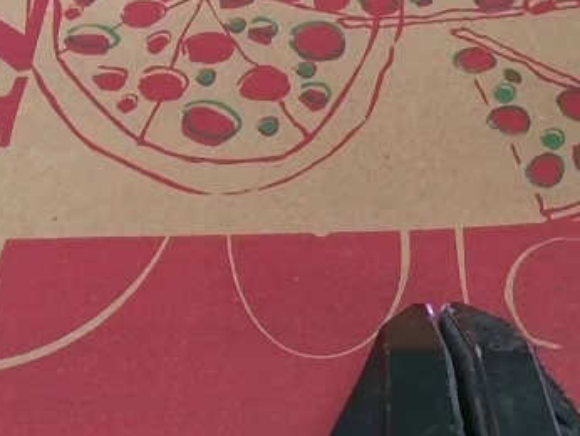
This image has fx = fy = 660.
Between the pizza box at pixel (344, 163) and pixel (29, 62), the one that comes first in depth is the pizza box at pixel (344, 163).
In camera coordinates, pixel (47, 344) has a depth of 11 centimeters.
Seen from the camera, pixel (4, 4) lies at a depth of 15 centimeters.
